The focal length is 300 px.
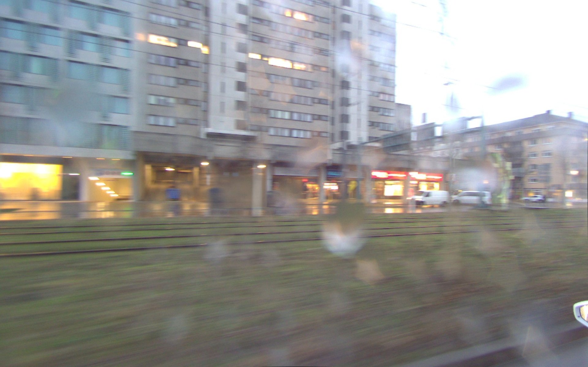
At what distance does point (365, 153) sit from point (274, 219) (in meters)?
30.9

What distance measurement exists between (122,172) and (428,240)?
110 feet

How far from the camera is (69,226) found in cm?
904

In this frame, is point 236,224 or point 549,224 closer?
point 236,224

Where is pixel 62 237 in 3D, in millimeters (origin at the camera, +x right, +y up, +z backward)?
(-5451, -1169, -7038)

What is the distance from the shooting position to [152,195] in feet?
122

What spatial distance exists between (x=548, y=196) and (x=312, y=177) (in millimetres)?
57943

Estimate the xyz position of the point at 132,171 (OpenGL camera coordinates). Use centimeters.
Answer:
(-1773, 148, -3262)

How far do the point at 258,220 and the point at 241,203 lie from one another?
18090 millimetres

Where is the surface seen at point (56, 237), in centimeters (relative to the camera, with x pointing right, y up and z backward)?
(-581, -121, -732)

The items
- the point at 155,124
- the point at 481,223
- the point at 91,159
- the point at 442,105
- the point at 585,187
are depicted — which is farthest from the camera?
the point at 585,187

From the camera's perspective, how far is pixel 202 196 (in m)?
36.7

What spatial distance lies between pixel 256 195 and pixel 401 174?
34711mm

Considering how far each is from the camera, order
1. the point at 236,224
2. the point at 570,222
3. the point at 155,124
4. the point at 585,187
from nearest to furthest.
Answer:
the point at 236,224
the point at 570,222
the point at 155,124
the point at 585,187

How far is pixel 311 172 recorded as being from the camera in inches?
1551

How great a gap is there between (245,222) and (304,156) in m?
26.7

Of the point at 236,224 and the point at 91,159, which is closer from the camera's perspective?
the point at 236,224

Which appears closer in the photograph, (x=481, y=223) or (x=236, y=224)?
(x=236, y=224)

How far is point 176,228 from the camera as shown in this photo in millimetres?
8914

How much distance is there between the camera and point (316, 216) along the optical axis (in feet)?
45.1

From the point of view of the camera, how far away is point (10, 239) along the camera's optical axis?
698 centimetres

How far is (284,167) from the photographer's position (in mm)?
37939

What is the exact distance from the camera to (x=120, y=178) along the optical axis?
48343 millimetres
